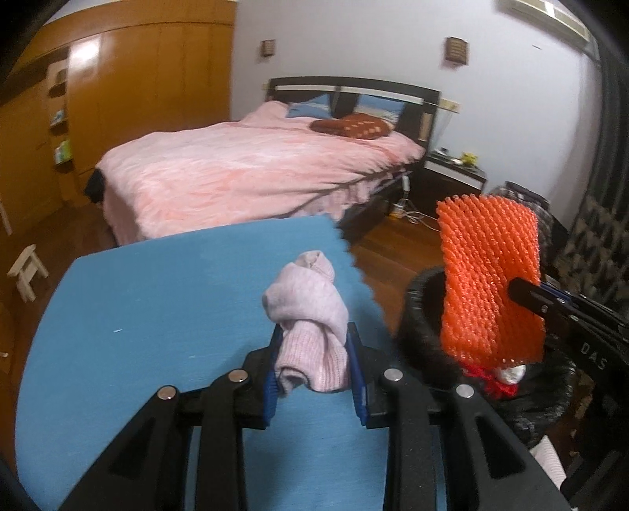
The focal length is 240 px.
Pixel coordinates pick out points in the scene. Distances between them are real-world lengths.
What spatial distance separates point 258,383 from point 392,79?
240.6cm

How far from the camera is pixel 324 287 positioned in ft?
0.359

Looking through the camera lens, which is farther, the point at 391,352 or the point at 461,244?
the point at 391,352

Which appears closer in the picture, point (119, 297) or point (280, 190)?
point (119, 297)

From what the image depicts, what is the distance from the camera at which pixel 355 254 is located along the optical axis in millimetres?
1273

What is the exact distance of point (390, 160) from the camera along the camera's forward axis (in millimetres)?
1220

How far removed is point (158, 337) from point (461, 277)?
1.075 feet

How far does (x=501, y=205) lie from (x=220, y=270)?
372 mm

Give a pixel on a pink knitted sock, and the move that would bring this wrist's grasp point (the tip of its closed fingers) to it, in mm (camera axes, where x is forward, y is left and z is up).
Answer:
[309,334], offset (-35, 2, 7)

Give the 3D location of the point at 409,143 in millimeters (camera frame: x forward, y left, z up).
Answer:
(1623, -750, 983)

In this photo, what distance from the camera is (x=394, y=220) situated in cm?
162.0

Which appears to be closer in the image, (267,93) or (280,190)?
(280,190)

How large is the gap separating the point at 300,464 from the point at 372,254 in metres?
1.191

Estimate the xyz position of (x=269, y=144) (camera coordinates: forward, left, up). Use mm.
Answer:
(1011, 210, 579)

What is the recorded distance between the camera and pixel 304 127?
1.576 meters

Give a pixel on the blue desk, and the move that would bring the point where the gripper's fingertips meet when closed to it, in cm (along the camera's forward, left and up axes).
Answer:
(149,299), offset (16.2, 24.2, -1.2)

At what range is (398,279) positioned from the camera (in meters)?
1.145

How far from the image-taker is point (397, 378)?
0.071m

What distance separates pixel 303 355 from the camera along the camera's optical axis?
88 millimetres
